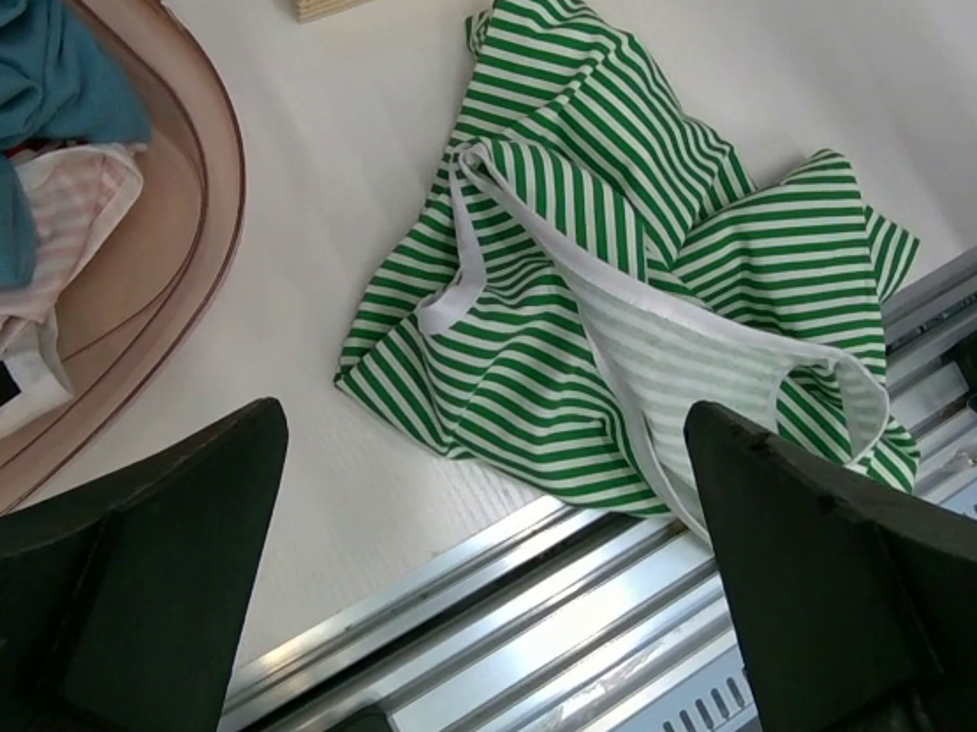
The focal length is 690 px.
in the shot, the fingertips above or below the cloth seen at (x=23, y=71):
below
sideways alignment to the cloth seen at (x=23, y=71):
left 187 mm
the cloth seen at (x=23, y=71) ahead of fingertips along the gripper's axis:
168 mm
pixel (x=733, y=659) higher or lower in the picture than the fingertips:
lower
